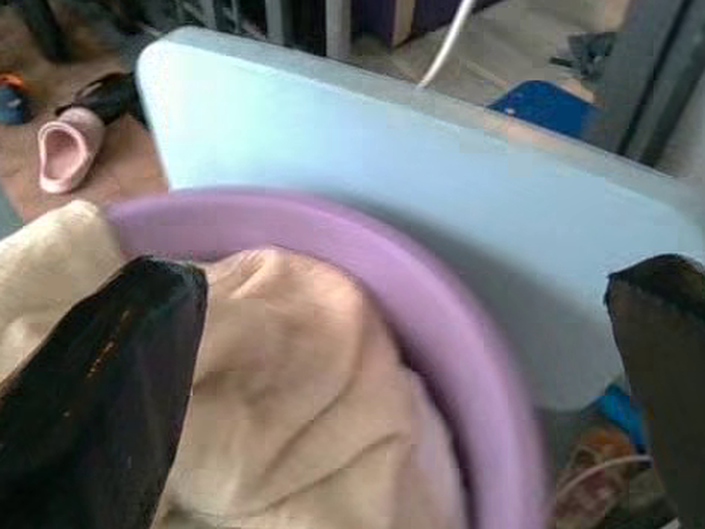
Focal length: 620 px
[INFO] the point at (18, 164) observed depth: 1.156 meters
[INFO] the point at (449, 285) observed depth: 0.324 meters
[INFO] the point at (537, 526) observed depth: 0.257 meters
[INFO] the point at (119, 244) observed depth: 0.362 meters
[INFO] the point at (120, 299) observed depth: 0.080 meters
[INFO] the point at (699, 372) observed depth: 0.077 meters
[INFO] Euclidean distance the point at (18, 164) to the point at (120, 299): 1.246 meters
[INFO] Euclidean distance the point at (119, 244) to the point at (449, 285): 0.193 meters
